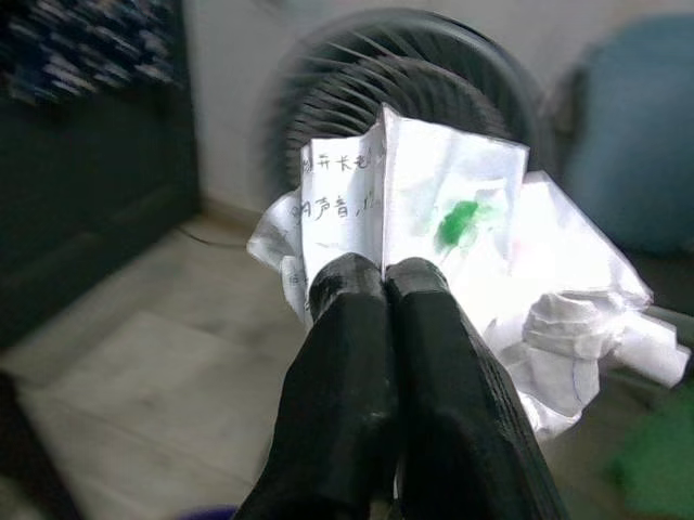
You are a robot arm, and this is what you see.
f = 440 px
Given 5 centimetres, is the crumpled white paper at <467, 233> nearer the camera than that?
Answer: No.
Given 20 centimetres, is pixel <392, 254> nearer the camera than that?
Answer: Yes.
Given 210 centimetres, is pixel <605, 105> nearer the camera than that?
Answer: Yes.
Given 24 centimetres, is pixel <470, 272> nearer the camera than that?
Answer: Yes.
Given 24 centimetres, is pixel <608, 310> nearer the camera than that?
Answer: Yes.
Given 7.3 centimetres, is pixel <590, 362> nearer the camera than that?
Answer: No.
